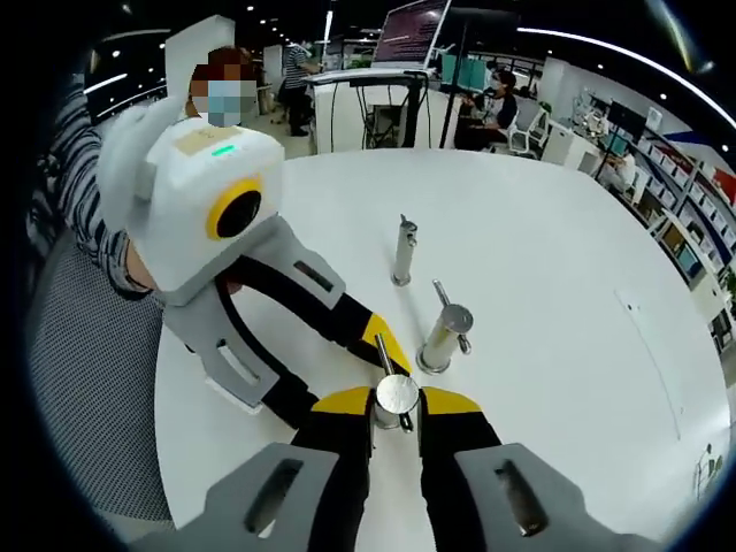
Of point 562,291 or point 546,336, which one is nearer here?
point 546,336

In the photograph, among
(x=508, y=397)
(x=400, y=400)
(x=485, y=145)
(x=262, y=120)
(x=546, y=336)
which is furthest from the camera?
(x=262, y=120)

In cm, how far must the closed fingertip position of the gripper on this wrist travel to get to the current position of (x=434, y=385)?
5.4

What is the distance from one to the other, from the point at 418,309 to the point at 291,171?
12.91 inches

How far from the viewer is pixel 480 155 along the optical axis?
0.49 meters

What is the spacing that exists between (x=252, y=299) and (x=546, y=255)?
34.9 centimetres

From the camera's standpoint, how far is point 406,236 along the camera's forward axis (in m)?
0.18

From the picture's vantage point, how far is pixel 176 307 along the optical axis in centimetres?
8.1

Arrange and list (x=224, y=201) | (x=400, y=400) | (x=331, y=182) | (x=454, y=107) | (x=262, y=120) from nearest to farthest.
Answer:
1. (x=224, y=201)
2. (x=400, y=400)
3. (x=331, y=182)
4. (x=454, y=107)
5. (x=262, y=120)

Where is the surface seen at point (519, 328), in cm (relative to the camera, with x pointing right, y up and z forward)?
(12.7, -4.4, 19.9)

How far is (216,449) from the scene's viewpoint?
0.375ft

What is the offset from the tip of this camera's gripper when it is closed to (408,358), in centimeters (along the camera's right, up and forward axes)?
(1.6, 0.3, 5.3)

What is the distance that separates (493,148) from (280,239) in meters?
2.42

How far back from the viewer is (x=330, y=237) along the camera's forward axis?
0.858 ft

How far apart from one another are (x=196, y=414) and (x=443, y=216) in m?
0.34

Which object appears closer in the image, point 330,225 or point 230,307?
point 230,307

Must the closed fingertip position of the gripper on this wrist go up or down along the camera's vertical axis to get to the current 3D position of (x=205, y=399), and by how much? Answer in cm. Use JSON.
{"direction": "down", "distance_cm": 3.2}

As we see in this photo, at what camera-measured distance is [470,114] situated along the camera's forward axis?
5.402ft

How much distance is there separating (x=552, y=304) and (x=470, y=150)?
6.865 feet

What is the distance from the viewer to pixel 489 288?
0.23 m

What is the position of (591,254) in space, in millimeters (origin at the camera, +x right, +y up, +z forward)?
(341, 44, 287)

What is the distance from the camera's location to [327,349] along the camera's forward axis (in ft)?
0.59

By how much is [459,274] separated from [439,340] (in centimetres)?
11.7

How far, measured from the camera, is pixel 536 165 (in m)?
0.53

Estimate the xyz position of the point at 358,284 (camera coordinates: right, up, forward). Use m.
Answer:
(-0.023, -0.003, 0.221)

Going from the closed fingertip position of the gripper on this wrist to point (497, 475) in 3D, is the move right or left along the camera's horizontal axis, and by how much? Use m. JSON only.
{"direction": "right", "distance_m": 0.024}
